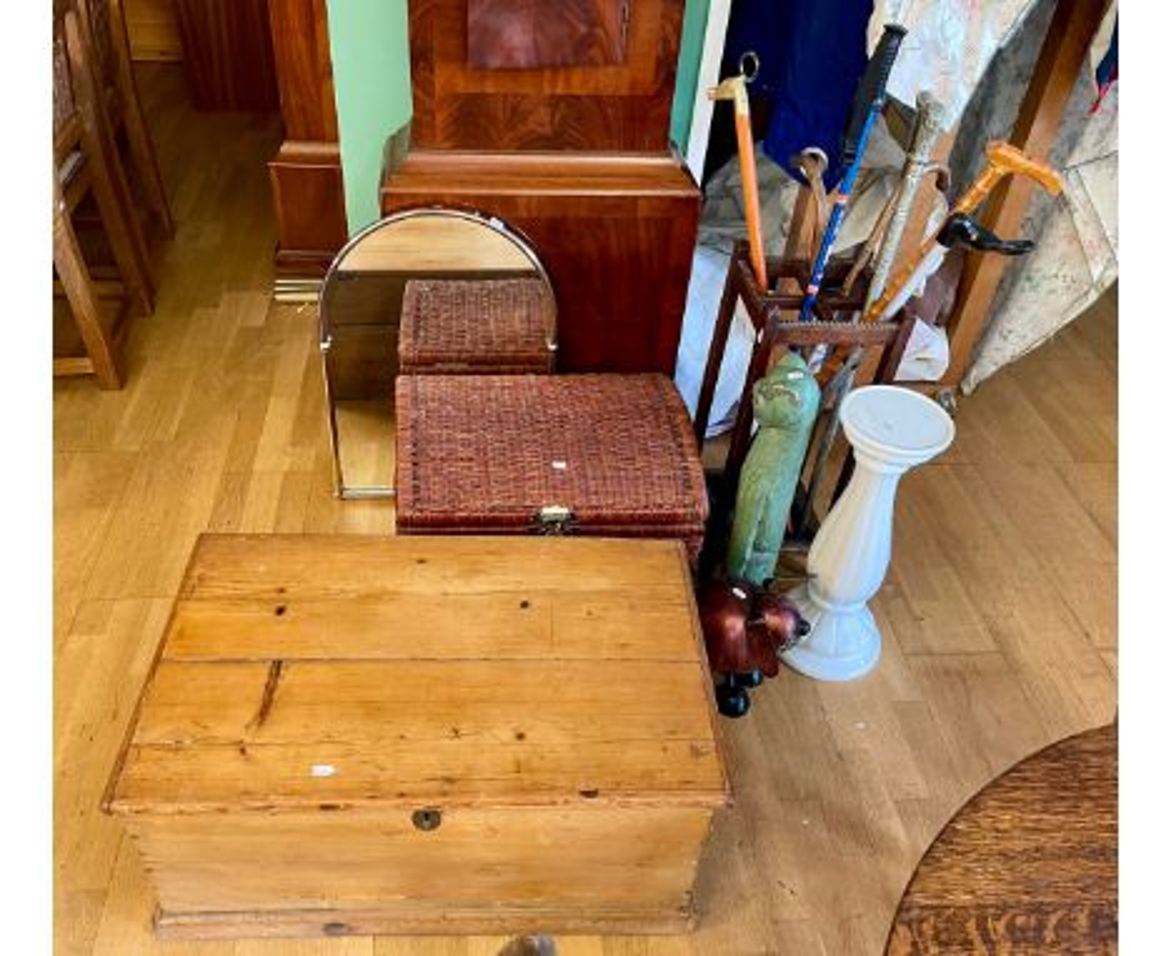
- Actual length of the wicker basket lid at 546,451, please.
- About 0.50m
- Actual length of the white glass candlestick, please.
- About 0.51m
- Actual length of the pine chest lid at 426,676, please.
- About 0.81m
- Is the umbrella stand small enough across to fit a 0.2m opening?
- No
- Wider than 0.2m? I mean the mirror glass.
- Yes
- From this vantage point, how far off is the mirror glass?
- About 2.73m
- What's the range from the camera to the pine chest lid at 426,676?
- About 2.13m
